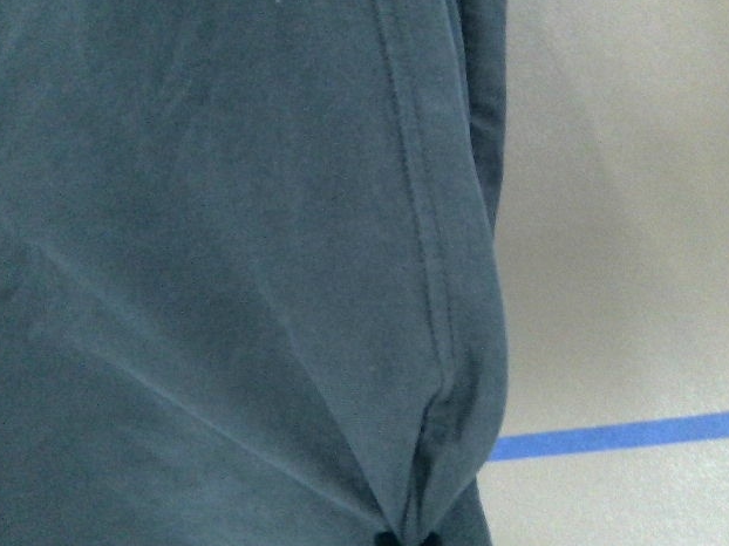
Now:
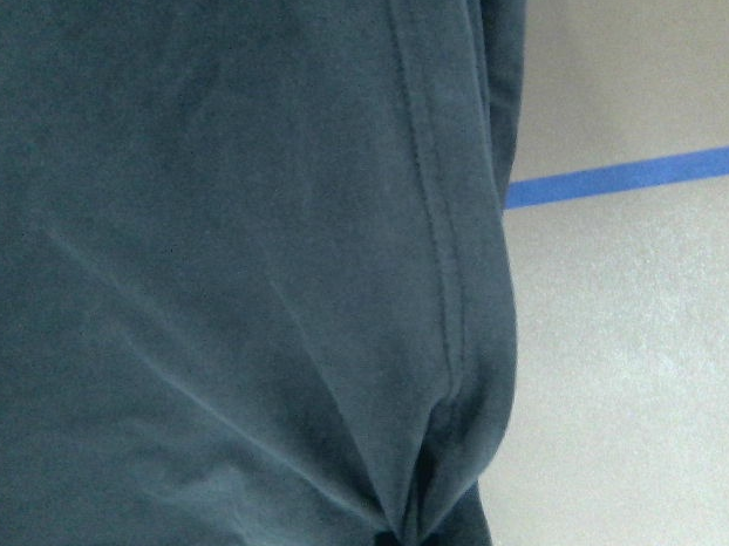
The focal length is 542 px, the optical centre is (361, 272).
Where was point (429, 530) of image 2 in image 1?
moved
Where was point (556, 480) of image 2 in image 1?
out of view
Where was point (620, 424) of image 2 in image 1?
out of view
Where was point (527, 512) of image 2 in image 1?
out of view
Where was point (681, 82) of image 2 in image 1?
out of view
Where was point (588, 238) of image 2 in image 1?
[683, 483]
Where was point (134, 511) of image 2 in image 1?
out of view
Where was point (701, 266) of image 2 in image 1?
out of view
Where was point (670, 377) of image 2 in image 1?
out of view
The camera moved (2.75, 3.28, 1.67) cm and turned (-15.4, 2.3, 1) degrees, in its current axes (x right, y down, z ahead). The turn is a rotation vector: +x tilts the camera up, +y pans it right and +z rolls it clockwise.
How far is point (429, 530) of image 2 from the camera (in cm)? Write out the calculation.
In image 1: it moved, so can't triangulate
Depth ≈ 12.8 cm
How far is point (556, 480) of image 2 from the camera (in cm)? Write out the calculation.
In image 1: out of view, so can't triangulate
Depth ≈ 25.3 cm
